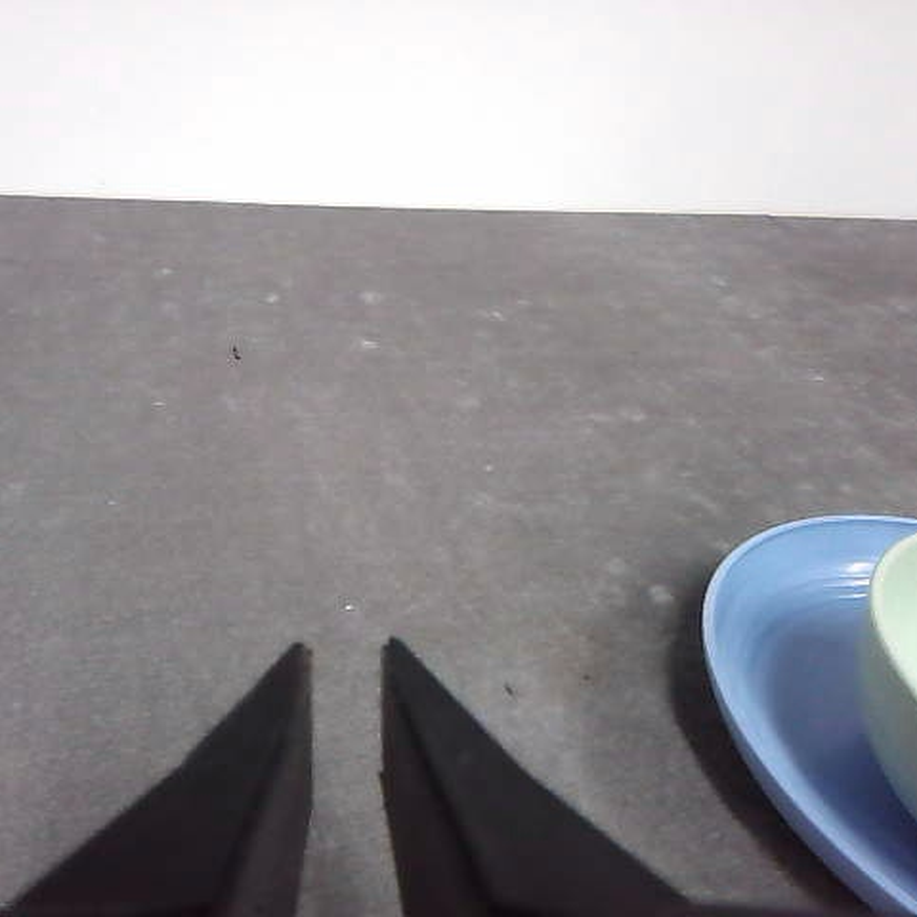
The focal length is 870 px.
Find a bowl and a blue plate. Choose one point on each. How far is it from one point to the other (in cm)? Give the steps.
Bowl: pixel (896, 726), depth ≈ 21.8 cm
Blue plate: pixel (786, 597), depth ≈ 31.8 cm
Difference in the image plane ≈ 2.8 cm
Depth difference = 31.8 − 21.8 = 10.0 cm
Straight-line distance = √(difference in the image plane² + depth difference²) = √(2.8² + 10.0²) = 10.4 cm
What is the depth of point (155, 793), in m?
0.08
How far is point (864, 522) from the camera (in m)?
0.33
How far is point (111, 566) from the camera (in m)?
0.32
